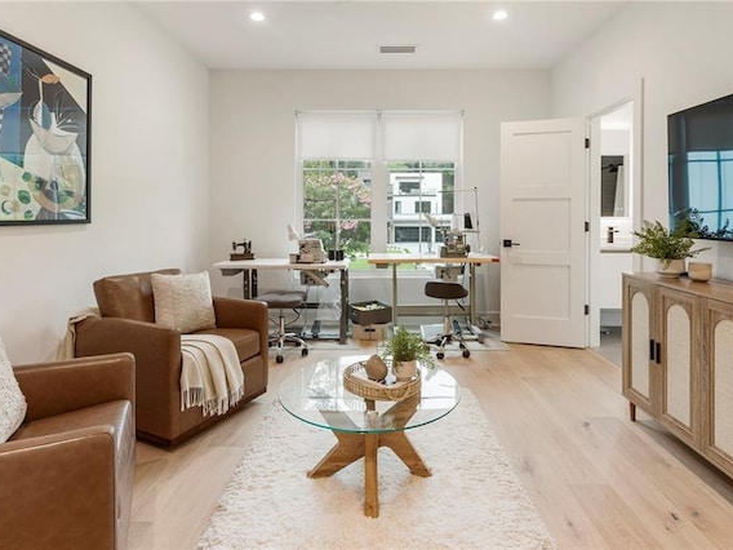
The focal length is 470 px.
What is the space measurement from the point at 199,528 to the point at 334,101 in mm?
4405

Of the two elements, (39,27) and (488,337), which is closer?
(39,27)

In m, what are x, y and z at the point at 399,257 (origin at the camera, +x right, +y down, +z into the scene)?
(0.31, -0.17, 4.47)

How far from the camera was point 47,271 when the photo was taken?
2.69 m

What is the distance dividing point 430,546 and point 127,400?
1301 mm

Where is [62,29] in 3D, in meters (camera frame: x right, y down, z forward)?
(-1.77, -1.44, 2.80)

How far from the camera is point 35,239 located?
2.60 metres

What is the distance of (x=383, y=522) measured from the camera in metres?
1.79

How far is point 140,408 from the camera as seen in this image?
2.43 metres

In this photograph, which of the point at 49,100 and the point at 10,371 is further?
the point at 49,100

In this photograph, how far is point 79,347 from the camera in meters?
2.59

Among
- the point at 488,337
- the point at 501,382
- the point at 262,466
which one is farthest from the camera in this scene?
the point at 488,337

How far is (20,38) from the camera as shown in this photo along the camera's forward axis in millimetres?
2476

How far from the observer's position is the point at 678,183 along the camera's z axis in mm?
2711

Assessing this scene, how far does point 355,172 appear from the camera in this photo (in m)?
5.28

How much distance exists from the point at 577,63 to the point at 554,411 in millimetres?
3343

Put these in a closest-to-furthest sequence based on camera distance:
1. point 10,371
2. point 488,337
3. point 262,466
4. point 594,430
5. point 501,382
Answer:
point 10,371, point 262,466, point 594,430, point 501,382, point 488,337

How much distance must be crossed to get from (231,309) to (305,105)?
290 cm

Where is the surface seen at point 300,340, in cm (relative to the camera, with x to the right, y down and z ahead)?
(-60, 59, 432)

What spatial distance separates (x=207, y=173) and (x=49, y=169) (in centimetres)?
249

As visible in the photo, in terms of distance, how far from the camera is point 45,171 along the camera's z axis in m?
2.66

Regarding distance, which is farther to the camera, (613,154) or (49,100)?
(613,154)

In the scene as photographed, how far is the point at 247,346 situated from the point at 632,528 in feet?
6.96
